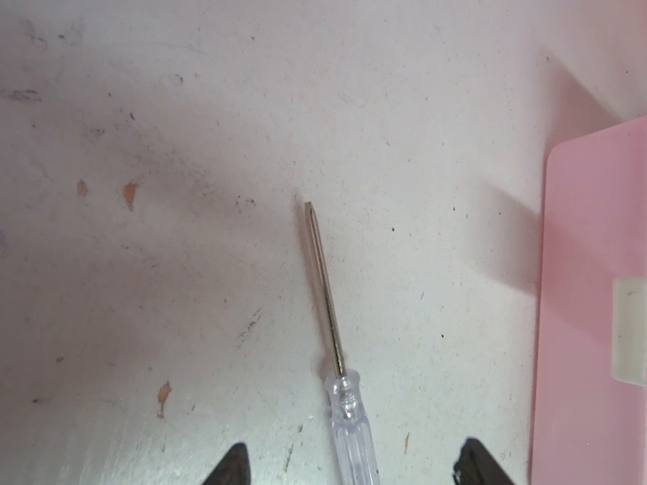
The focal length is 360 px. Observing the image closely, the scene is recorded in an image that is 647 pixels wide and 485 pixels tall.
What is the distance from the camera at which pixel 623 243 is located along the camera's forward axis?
0.685ft

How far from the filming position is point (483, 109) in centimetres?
22.9

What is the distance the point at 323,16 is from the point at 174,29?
6.6 cm

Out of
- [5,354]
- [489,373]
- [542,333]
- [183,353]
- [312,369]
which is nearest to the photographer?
[5,354]

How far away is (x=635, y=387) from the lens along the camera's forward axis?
0.627ft

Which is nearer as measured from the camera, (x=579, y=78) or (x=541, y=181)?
(x=541, y=181)

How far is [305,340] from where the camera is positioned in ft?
0.505

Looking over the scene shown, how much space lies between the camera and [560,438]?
0.737ft

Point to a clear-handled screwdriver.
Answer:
(328,300)

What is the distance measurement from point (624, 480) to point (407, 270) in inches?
6.80

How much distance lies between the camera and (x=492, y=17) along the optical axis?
9.40 inches

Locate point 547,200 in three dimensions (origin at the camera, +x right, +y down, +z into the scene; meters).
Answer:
(0.169, -0.029, 0.260)

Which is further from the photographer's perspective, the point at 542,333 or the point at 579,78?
the point at 579,78

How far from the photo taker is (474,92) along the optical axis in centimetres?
22.5

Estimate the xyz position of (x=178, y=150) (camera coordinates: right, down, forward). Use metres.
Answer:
(-0.050, -0.030, 0.131)

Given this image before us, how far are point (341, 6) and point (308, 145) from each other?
66mm

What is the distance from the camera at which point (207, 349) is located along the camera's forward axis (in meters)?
0.133

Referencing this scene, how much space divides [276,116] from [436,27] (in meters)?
0.120
